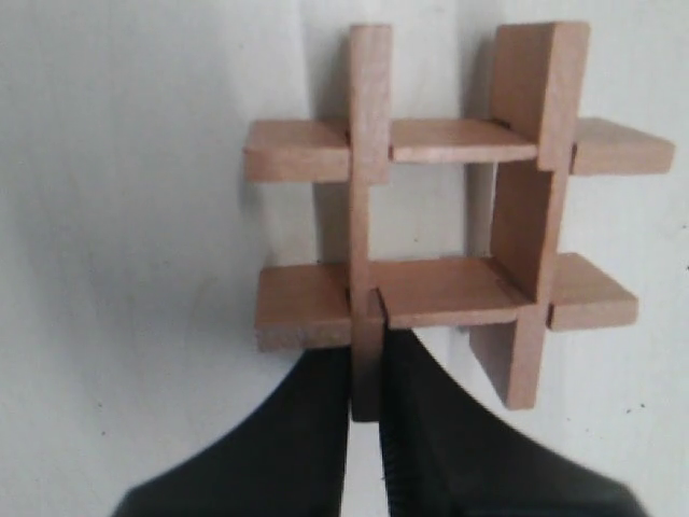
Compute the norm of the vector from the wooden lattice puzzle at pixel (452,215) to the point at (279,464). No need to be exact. around 7 cm
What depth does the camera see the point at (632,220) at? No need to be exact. around 13 cm
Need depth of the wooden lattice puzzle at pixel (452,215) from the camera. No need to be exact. around 12 cm
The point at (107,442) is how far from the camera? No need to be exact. around 12 cm
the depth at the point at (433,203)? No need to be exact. around 12 cm
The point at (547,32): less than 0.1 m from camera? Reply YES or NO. YES
